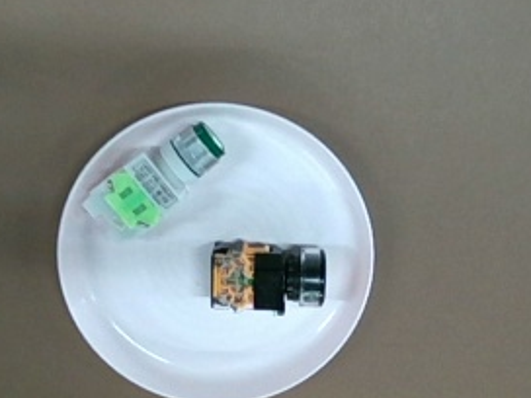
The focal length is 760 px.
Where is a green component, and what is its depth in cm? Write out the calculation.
Pixel: (127, 198)
Endpoints: (111, 178), (149, 225)
Span in the image = sqrt((149 - 111)^2 + (225 - 178)^2) = 60 px
Physical span: about 3.3 cm
Depth = focal length * physical span / span in the image = 760 * 3.3 / 60 = 41.8 cm
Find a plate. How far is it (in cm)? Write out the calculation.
Pixel: (280, 188)
Endpoints: (57, 254), (373, 254)
Span in the image = 373 - 57 = 316 px
Physical span: about 18.6 cm
Depth = focal length * physical span / span in the image = 760 * 18.6 / 316 = 44.7 cm
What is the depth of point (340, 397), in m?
0.487
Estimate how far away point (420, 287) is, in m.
0.471
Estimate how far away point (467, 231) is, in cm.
46.4
